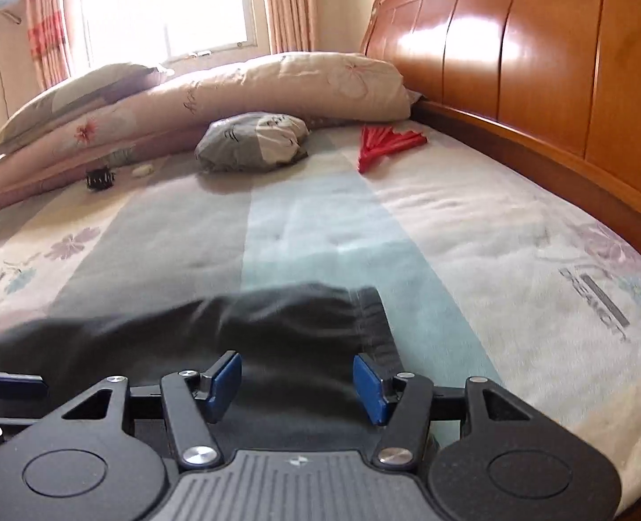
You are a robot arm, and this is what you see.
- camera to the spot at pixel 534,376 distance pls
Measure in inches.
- approx. 7.0in
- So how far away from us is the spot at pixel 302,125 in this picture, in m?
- approx. 0.685m
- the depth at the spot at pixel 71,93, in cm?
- approx. 71.9cm
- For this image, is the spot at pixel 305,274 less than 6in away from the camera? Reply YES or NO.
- NO
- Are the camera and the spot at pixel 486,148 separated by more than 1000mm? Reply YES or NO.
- NO
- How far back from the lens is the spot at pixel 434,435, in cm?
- approx. 15.0cm
